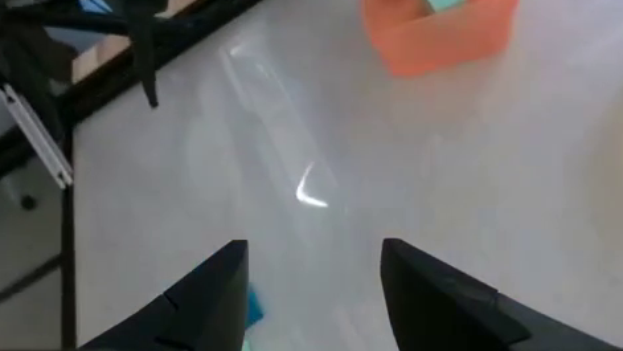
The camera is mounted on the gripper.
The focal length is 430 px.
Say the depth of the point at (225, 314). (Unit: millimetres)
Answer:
roughly 75 millimetres
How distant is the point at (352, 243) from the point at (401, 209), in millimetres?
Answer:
roughly 48 millimetres
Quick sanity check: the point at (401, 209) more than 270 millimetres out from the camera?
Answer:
yes
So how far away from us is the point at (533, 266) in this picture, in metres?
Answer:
roughly 0.299 metres
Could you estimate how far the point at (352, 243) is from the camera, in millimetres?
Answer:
roughly 358 millimetres
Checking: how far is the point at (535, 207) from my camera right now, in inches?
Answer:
roughly 12.6 inches
